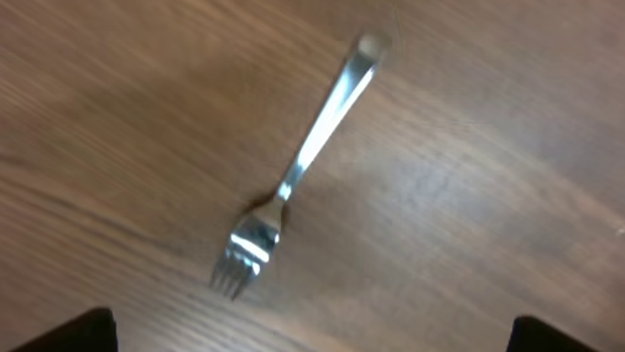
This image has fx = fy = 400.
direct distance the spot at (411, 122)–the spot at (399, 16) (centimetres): 6.3
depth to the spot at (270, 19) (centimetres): 24.2
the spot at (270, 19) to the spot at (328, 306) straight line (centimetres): 17.9
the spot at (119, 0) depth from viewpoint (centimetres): 24.2
